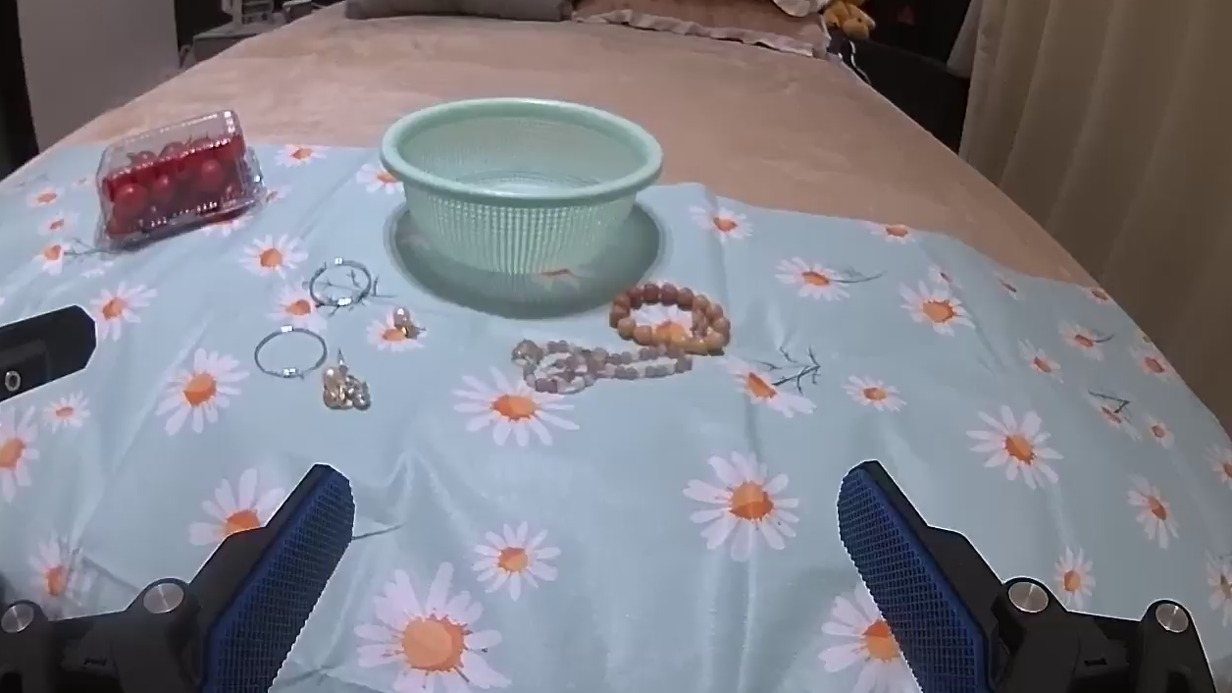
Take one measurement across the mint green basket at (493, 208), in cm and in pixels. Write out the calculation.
Real size ≈ 15.5 cm
Edges: (404, 186), (646, 186)
Apparent size = 646 - 404 = 242 px
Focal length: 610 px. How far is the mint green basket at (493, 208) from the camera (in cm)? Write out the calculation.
Depth = focal length × real size / apparent size = 610 × 15.5 / 242 = 39.1 cm
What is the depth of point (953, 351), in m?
0.372
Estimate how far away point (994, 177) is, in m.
1.389
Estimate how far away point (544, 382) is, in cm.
33.5
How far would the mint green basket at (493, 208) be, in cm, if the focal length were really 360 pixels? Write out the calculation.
Depth = focal length × real size / apparent size = 360 × 15.5 / 242 = 23.1 cm
